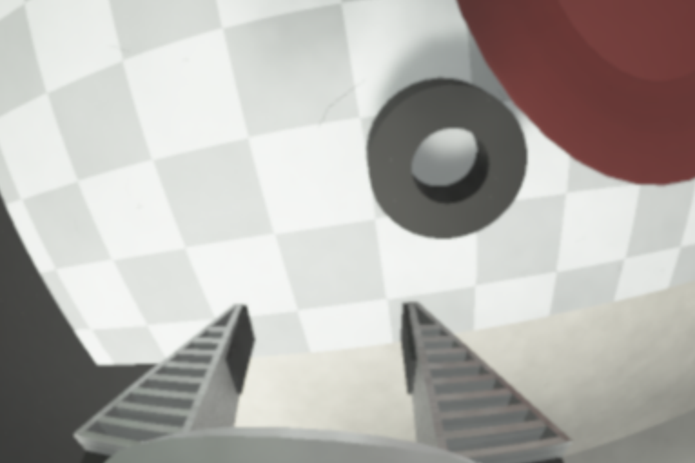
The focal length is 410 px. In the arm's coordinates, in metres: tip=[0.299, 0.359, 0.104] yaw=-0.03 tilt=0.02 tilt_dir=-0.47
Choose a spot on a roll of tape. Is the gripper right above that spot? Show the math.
Roll of tape: pixel (463, 195)
Where the gripper would land: (332, 205)
Error right in the image: about 0.057 m
Error up in the image: about 0.011 m
Image right, in the arm's axes = (cos(yaw), sin(yaw)) = (cos(-0.03), sin(-0.03)) = (1.000, -0.030)
Image up, in the arm's axes = (-sin(yaw), cos(yaw)) = (0.030, 1.000)
Move = error right * image right + error up * image up = 0.057 * (1.000, -0.030) + 0.011 * (0.030, 1.000) = (0.057, 0.009) m
Target = tip + move = (0.299, 0.359) + (0.057, 0.009) = (0.356, 0.368) m
Distance to move = sqrt(0.057^2 + 0.009^2) = 0.058 m
Lined up (within 0.02 m)? 0.058 >= 0.02, so no
